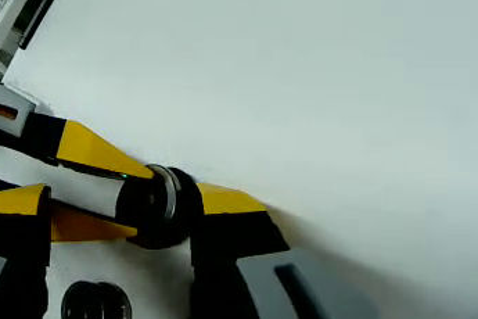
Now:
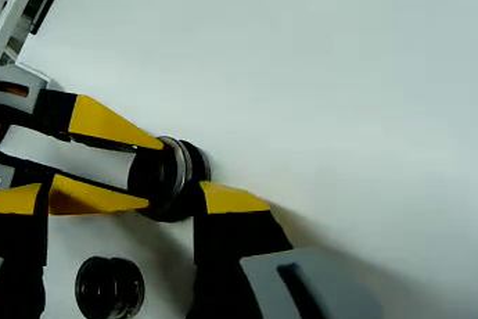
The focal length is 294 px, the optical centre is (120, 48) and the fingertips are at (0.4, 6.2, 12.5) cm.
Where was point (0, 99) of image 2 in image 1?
out of view
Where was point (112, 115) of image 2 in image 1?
[102, 142]
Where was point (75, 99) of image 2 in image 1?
[64, 124]
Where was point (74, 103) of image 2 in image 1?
[63, 128]
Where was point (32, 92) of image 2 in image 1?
[20, 115]
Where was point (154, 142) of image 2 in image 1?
[144, 170]
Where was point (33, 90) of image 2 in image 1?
[22, 114]
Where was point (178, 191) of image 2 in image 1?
[169, 219]
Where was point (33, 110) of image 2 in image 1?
[21, 133]
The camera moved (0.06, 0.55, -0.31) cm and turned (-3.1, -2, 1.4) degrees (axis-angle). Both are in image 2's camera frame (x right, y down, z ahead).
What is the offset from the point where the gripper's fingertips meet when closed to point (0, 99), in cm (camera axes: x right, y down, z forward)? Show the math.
In image 1: out of view, so can't triangulate
Estimated depth ~ 15.1 cm
Right of the camera ~ -6.6 cm
Down from the camera ~ 2.8 cm
Offset = (right, down, depth) - fingertips = (-6.6, 2.8, 15.1) - (0.4, 6.2, 12.5) = (-7.0, -3.4, 2.6) cm
If I closed now, would that point be between the fingertips? no
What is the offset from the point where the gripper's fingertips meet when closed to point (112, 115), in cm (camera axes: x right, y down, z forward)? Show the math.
In image 1: (102, 142)
Lens distortion: too large to triangulate
Estimated depth ~ 13.6 cm
Right of the camera = (x - centre x) * depth / focal length = (112 - 120) * 13.6 / 294 = -0.4 cm
Down from the camera = (y - centre y) * depth / focal length = (115 - 48) * 13.6 / 294 = 3.1 cm
Offset = (right, down, depth) - fingertips = (-0.4, 3.1, 13.6) - (0.4, 6.2, 12.5) = (-0.8, -3.1, 1.1) cm
If I closed now, would that point be between the fingertips? no
